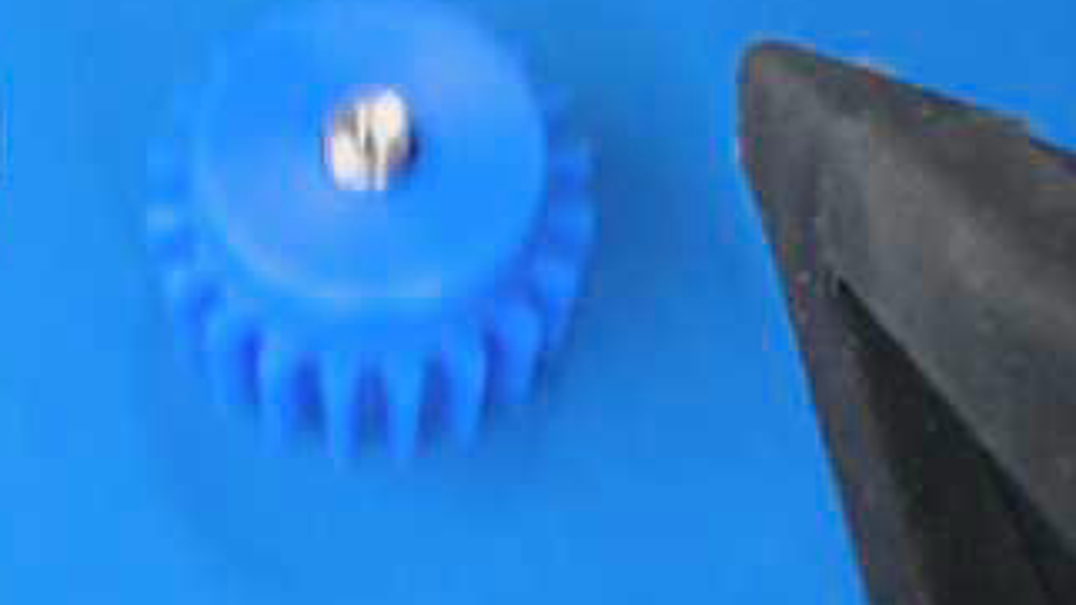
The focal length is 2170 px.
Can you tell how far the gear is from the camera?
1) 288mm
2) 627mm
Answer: 1
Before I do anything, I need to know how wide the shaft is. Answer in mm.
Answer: 12mm
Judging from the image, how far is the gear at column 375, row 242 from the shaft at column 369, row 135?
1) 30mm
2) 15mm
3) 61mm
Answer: 2
